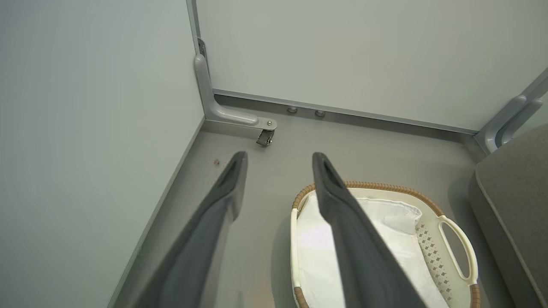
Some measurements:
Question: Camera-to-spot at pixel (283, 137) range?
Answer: approx. 679 mm

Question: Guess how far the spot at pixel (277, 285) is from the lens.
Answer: approx. 412 mm

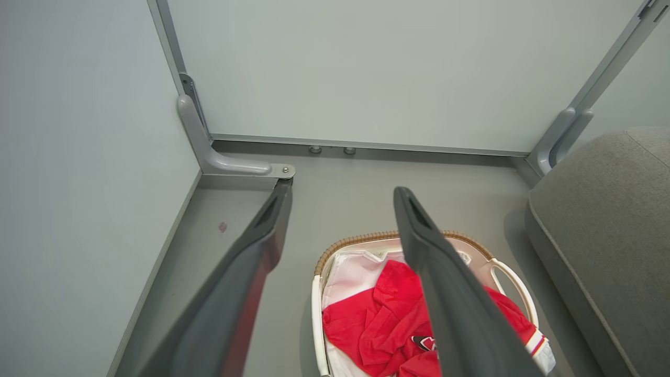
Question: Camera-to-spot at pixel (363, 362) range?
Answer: approx. 345 mm

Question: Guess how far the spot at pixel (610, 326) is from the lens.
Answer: approx. 374 mm

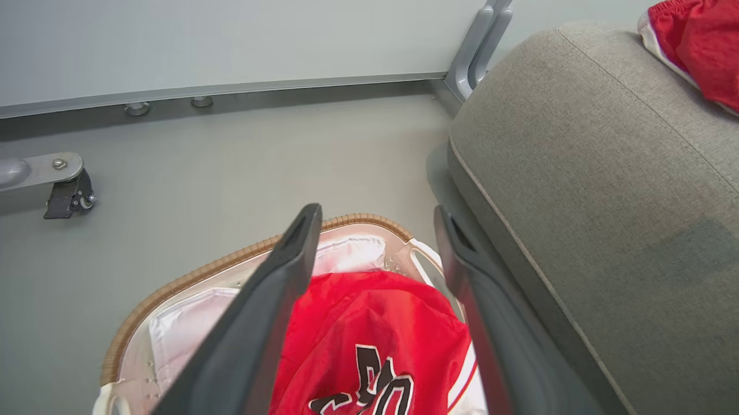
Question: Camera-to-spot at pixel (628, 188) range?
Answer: approx. 278 mm

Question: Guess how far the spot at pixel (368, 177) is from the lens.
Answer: approx. 541 mm

